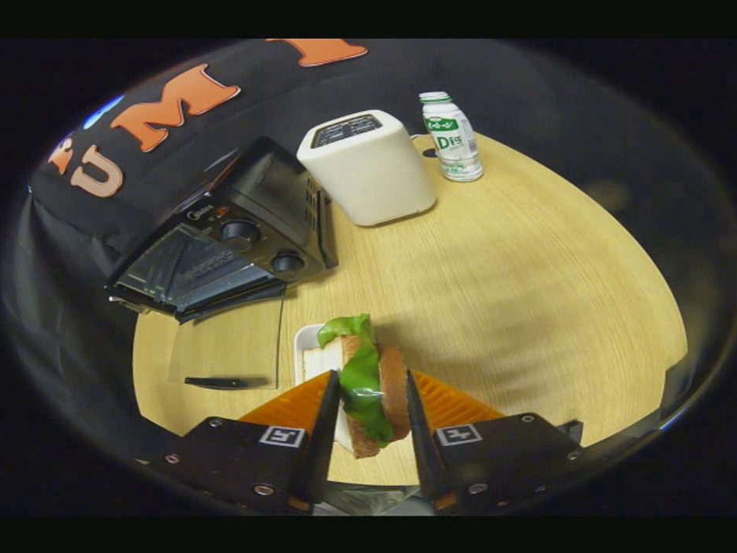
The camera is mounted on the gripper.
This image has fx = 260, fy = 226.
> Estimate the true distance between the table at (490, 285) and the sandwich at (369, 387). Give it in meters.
My estimate is 0.185 meters.
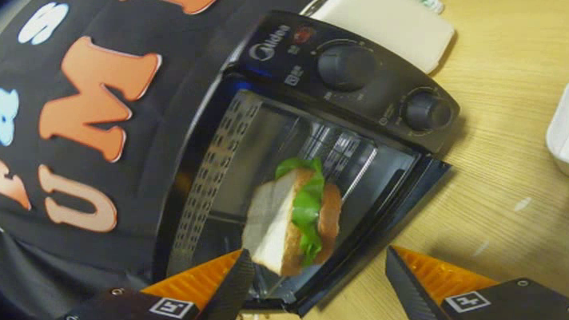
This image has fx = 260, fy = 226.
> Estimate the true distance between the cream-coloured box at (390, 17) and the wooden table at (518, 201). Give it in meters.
My estimate is 0.216 meters.
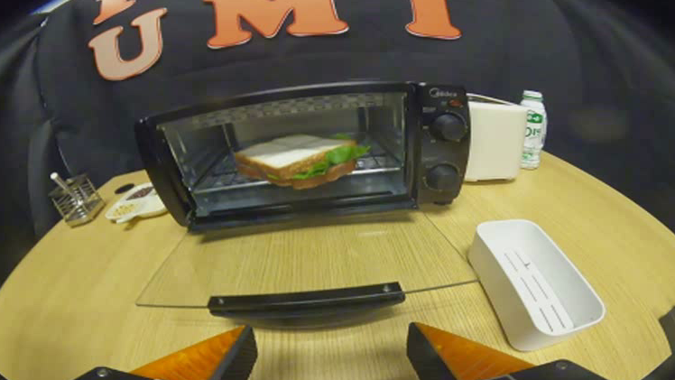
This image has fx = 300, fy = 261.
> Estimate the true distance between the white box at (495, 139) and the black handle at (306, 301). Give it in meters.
My estimate is 0.386 meters.
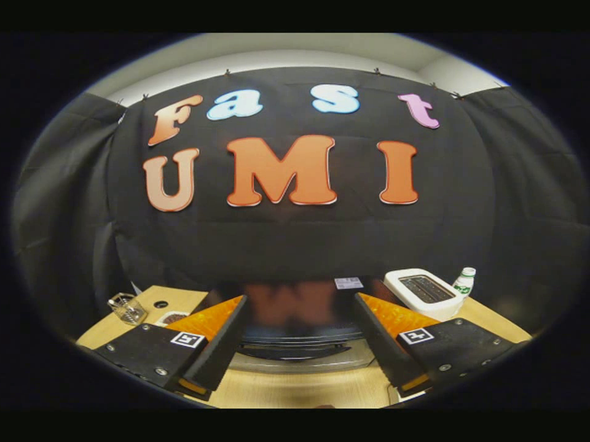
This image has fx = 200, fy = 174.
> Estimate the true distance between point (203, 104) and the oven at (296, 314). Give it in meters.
My estimate is 0.978 meters.
